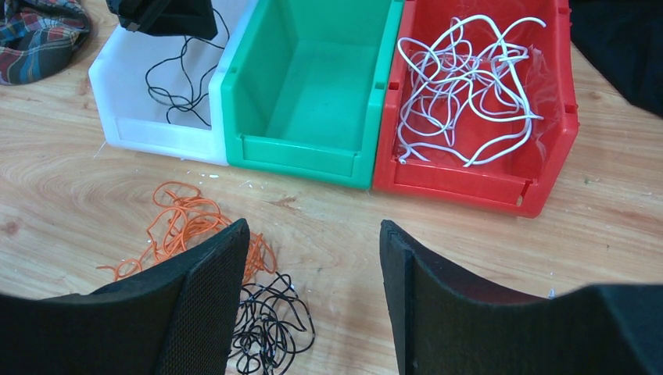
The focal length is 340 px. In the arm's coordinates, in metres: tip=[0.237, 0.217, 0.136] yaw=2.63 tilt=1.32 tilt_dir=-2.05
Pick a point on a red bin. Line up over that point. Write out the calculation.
Red bin: pixel (469, 180)
Where the gripper would land: (340, 280)
Error right in the image ≈ 0.097 m
Error up in the image ≈ 0.060 m
Image right, in the arm's axes = (cos(yaw), sin(yaw)) = (cos(2.63), sin(2.63)) = (-0.872, 0.490)
Image up, in the arm's axes = (-sin(yaw), cos(yaw)) = (-0.490, -0.872)
Move = error right × image right + error up × image up = 0.097 × (-0.872, 0.490) + 0.060 × (-0.490, -0.872) = (-0.114, -0.005) m
New position = tip + move = (0.237, 0.217) + (-0.114, -0.005) = (0.123, 0.212) m
Length of the move = √((-0.114)² + (-0.005)²) = 0.114 m
Lined up to begin with (within 0.02 m)? 0.114 ≥ 0.02, so no
